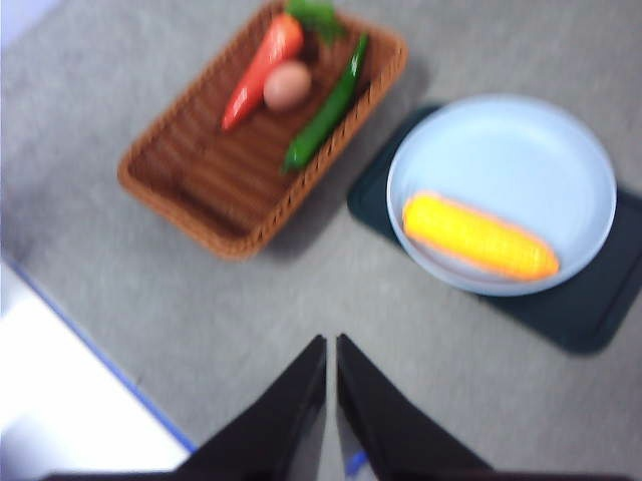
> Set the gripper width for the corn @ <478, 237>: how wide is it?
~4.8 cm
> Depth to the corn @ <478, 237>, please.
~38.9 cm
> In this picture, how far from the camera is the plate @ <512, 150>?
~46.0 cm
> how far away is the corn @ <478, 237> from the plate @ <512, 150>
~12.7 cm
